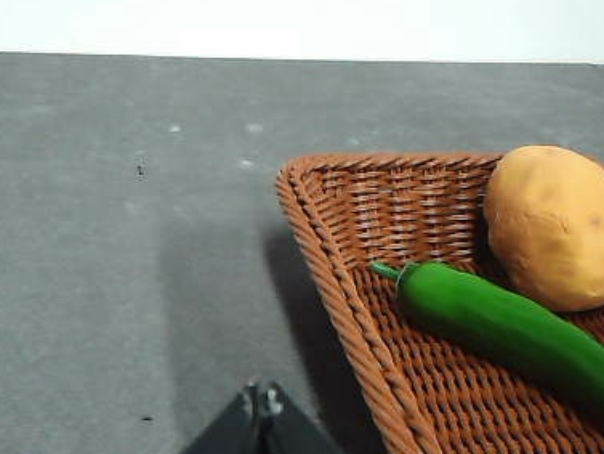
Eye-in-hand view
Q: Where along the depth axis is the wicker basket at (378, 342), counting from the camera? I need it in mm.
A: Roughly 248 millimeters
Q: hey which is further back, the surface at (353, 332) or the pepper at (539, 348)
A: The pepper at (539, 348)
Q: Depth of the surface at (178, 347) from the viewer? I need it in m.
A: Roughly 0.338 meters
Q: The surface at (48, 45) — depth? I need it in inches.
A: Roughly 28.0 inches
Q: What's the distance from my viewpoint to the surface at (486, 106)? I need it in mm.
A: Roughly 693 millimeters
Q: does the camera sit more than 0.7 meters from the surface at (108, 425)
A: No
